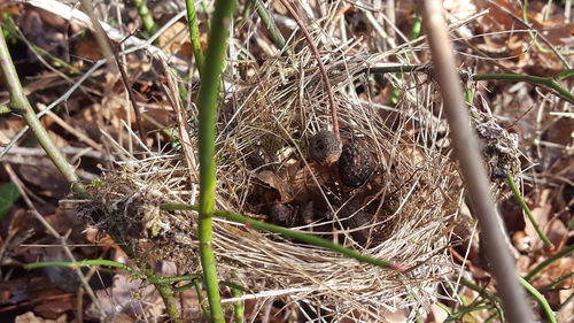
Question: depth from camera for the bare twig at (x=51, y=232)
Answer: 40.1 centimeters

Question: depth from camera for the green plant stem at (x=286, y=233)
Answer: 25.0 centimeters

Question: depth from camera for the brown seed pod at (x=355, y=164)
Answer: 32.6 centimeters

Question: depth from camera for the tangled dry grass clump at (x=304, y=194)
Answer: 34.1 centimeters

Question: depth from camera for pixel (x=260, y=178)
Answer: 32.7 centimeters

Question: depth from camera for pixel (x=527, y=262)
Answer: 43.5 centimeters

